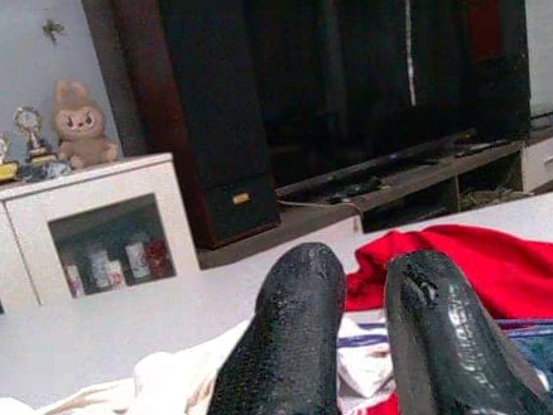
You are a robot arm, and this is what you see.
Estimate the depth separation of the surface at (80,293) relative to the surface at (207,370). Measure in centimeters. 83.7 centimetres
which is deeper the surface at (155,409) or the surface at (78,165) The surface at (78,165)
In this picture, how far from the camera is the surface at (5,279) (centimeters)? 107.3 centimetres
